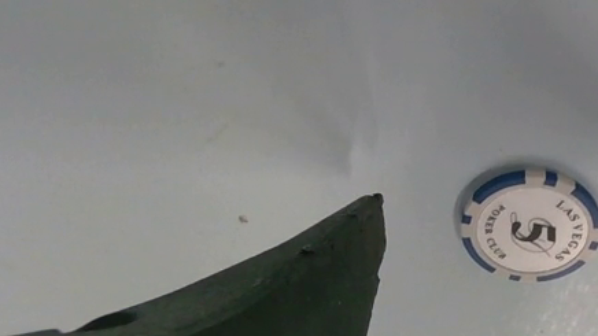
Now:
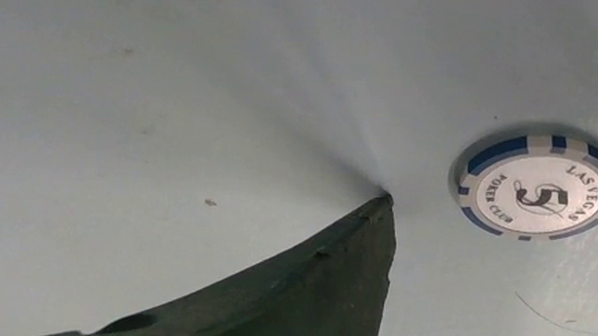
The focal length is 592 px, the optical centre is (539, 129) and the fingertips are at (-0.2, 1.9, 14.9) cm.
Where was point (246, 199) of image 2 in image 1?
[275, 219]
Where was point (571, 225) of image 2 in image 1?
[557, 266]
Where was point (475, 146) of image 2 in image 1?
[481, 177]
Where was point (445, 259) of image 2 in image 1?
[440, 300]
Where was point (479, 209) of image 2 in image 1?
[477, 240]
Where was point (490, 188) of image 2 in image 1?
[489, 219]
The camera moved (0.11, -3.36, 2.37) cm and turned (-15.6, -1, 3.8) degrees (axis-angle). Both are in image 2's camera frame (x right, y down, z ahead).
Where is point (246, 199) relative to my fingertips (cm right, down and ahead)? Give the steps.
Same point in image 1: (275, 219)
Lens distortion: small
Corrected for the turn = (275, 219) rotated by (15.6, 1, -3.8) degrees = (290, 74)
Parallax in y = 74 - 199 = -125 px
Pixels from centre = 74 - 129 = -55 px
Depth = (focal length * move down - pixels from centre * move ahead) / parallax = (592 * (-3.36) - (-55) * 2.37) / (-125) = (-1989.12 - (-130.35)) / (-125) = -1858.77 / (-125) = 14.9 cm
Right of the camera = (x - centre x) * depth / focal length = (246 - 539) * 14.9 / 592 = -7.4 cm
Down from the camera = (y - centre y) * depth / focal length = (199 - 129) * 14.9 / 592 = 1.8 cm
Offset = (right, down, depth) - fingertips = (-7.4, 1.8, 14.9) - (-0.2, 1.9, 14.9) = (-7.2, -0.1, 0.0) cm
Between the fingers? no
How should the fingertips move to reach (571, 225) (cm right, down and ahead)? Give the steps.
Same point in image 1: (557, 266)
Lens distortion: small
Corrected for the turn = (557, 266) rotated by (15.6, 1, -3.8) degrees = (570, 101)
Parallax in y = 101 - 225 = -124 px
Pixels from centre = 101 - 129 = -28 px
Depth = (focal length * move down - pixels from centre * move ahead) / parallax = (592 * (-3.36) - (-28) * 2.37) / (-124) = (-1989.12 - (-66.36)) / (-124) = -1922.76 / (-124) = 15.5 cm
Right of the camera = (x - centre x) * depth / focal length = (571 - 539) * 15.5 / 592 = 0.8 cm
Down from the camera = (y - centre y) * depth / focal length = (225 - 129) * 15.5 / 592 = 2.5 cm
Offset = (right, down, depth) - fingertips = (0.8, 2.5, 15.5) - (-0.2, 1.9, 14.9) = (1.0, 0.6, 0.6) cm
Between the fingers? yes
